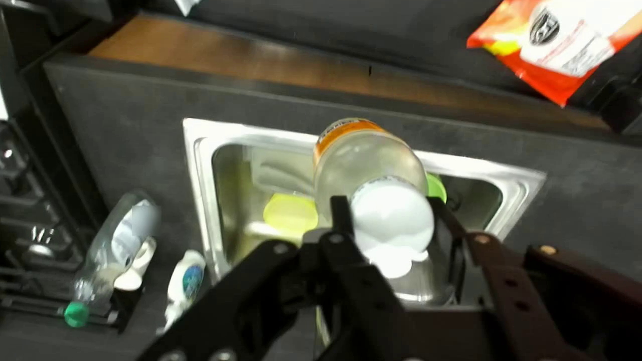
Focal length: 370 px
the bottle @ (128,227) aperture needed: 6.5 cm
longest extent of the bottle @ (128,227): 23.8 cm
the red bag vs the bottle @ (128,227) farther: the bottle
